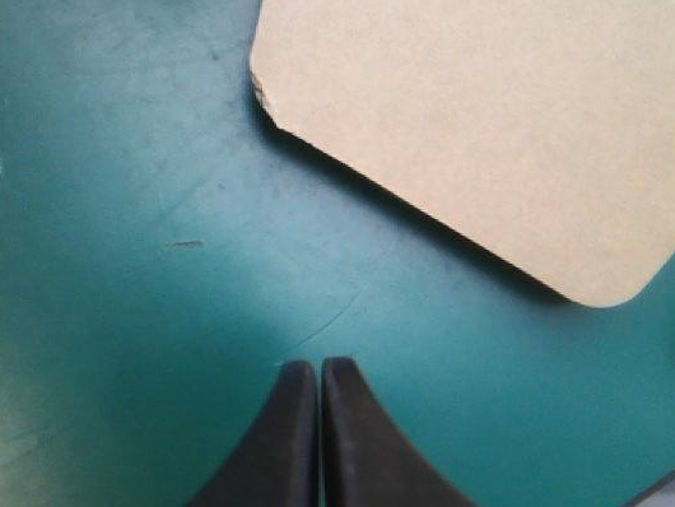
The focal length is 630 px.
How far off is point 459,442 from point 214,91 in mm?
121

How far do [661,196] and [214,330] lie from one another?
0.138 meters

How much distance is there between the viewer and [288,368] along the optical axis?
11.2cm

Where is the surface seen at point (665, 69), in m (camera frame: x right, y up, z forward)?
(0.100, 0.056, 0.197)

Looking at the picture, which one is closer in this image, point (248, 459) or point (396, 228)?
point (248, 459)

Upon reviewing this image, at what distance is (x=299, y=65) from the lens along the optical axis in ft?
0.569

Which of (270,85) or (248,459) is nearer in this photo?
(248,459)

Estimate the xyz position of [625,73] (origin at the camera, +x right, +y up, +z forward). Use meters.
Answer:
(0.087, 0.055, 0.194)

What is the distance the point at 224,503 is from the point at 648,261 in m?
0.161

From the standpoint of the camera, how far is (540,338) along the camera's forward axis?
0.189m

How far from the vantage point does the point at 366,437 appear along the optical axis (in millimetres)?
88

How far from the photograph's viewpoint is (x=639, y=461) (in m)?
0.194

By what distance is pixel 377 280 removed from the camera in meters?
0.180

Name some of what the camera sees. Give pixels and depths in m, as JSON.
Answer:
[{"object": "box", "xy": [497, 108], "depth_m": 0.185}]

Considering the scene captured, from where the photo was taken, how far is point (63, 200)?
0.164m

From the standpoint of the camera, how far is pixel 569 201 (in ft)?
0.618

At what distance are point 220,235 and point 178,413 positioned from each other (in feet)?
0.162
